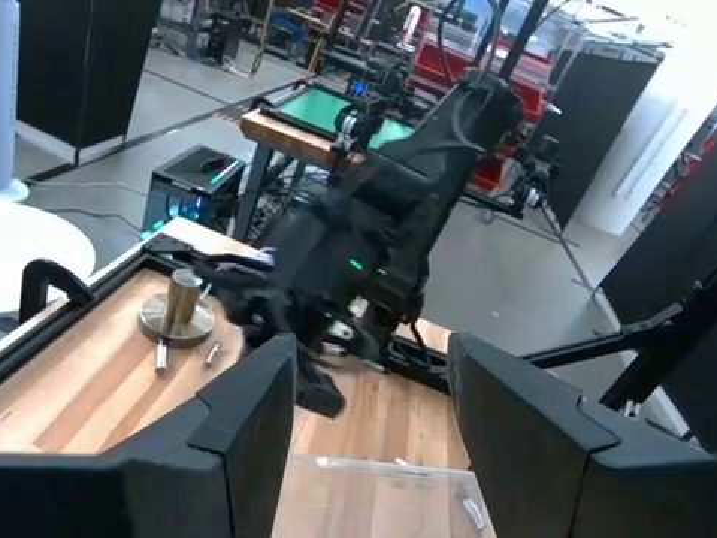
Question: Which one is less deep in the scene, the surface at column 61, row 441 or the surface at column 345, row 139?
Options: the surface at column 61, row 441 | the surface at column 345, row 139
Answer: the surface at column 61, row 441

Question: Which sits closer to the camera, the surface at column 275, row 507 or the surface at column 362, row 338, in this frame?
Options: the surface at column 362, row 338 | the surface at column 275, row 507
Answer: the surface at column 275, row 507

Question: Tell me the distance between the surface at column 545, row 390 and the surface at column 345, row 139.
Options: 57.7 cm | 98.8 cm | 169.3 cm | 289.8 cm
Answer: 169.3 cm

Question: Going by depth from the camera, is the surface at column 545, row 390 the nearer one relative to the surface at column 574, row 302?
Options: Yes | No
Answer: Yes

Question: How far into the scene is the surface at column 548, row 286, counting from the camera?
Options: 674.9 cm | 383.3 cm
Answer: 383.3 cm

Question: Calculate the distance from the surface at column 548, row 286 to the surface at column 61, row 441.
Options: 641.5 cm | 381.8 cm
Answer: 381.8 cm

